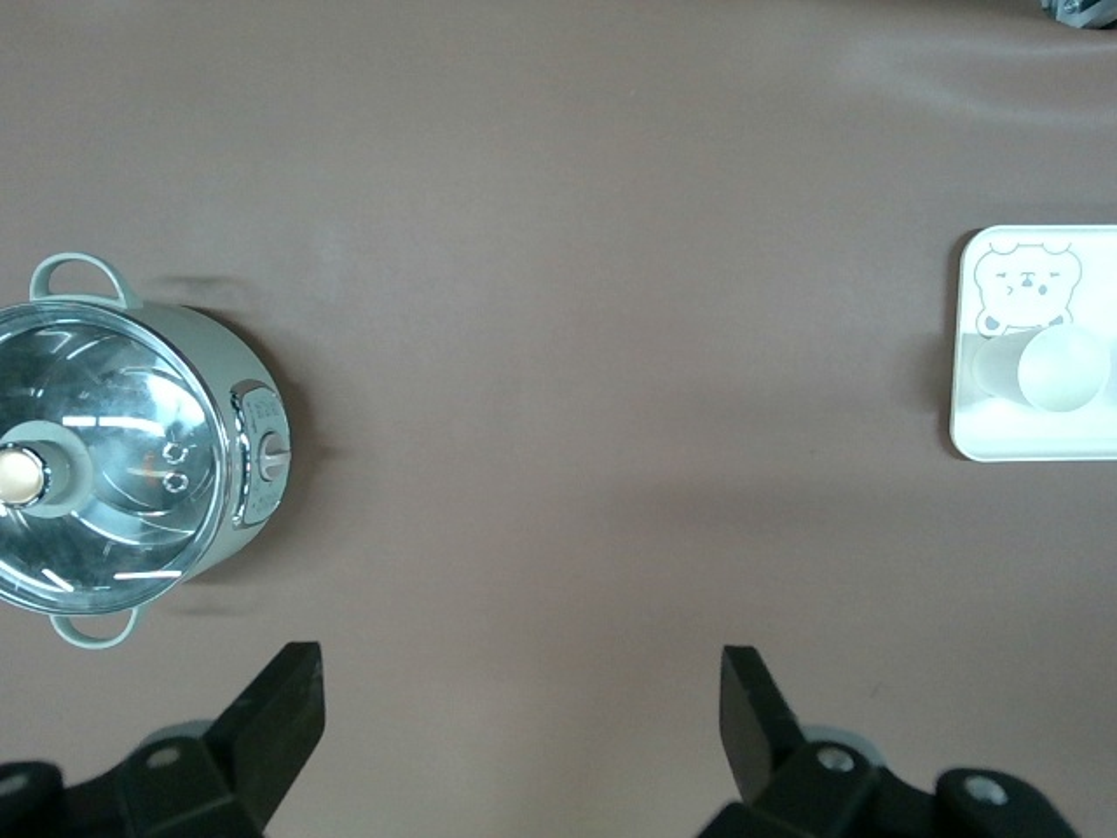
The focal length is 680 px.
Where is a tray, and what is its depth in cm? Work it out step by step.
Pixel: (978, 437)
Edges: (1033, 226), (1033, 460)
Size in the image = 460 - 226 = 234 px
Physical size ≈ 22.0 cm
Depth = focal length * physical size / size in the image = 680 * 22.0 / 234 = 63.9 cm
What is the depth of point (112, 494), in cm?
57.4
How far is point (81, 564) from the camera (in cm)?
54.9
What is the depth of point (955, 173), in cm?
62.2
